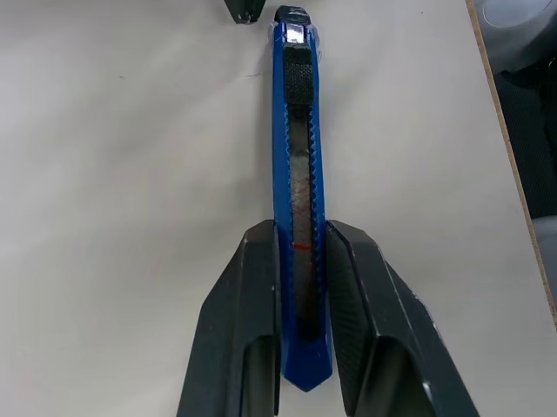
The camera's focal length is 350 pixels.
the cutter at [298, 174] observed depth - 98 millimetres
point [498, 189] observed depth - 113 millimetres
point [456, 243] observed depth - 109 millimetres
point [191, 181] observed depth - 107 millimetres
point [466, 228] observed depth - 110 millimetres
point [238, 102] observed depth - 112 millimetres
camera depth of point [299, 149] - 100 millimetres
